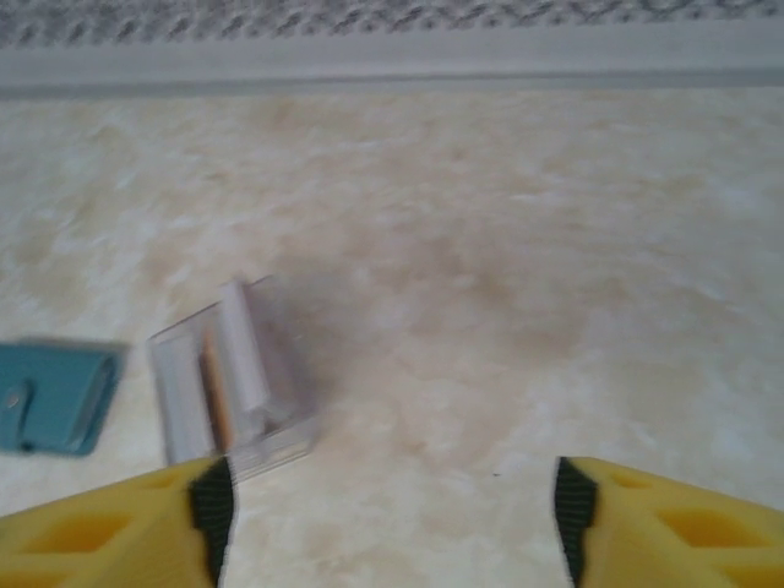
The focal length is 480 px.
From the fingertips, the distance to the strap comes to 14.3 in.
